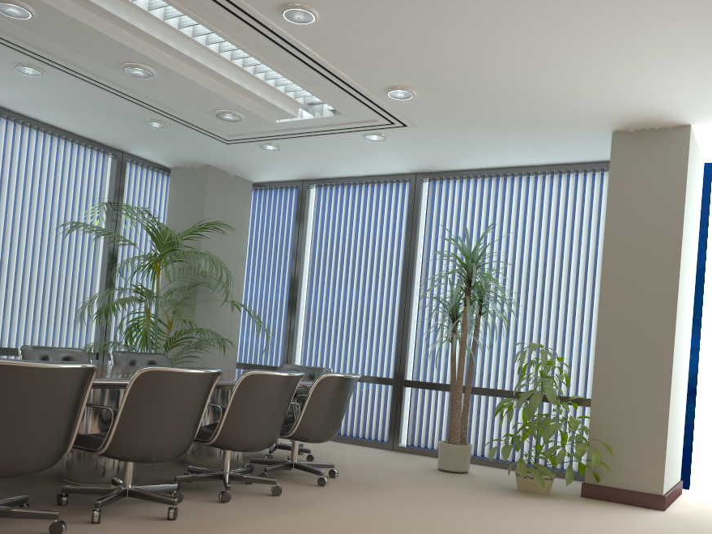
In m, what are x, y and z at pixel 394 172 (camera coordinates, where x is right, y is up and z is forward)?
(0.43, 1.03, 7.99)

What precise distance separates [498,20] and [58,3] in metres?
2.57

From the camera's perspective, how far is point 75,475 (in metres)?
4.64

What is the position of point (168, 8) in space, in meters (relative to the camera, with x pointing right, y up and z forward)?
(-1.21, 1.65, 4.79)

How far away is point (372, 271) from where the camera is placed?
8.22 meters

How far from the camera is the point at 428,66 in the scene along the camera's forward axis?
5.12 meters

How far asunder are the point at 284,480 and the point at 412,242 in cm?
335

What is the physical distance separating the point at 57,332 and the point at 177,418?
13.9 ft

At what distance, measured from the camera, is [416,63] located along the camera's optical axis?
16.7ft

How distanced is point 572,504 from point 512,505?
0.57 metres

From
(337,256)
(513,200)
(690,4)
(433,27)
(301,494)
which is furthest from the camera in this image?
(337,256)

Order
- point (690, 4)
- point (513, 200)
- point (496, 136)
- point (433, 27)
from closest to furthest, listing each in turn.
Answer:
point (690, 4) < point (433, 27) < point (496, 136) < point (513, 200)

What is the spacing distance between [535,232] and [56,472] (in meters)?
4.89

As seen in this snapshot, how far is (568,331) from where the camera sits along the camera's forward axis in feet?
22.7

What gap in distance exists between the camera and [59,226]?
758cm

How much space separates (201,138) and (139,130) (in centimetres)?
60

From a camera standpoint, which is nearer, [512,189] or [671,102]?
[671,102]

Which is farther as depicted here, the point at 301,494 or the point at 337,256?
the point at 337,256

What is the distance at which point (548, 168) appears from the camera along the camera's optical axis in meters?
7.17

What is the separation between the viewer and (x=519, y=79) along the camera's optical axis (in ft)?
17.0

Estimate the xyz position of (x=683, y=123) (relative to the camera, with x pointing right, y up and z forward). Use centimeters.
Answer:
(258, 112, 573)

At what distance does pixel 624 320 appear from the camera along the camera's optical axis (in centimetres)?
576
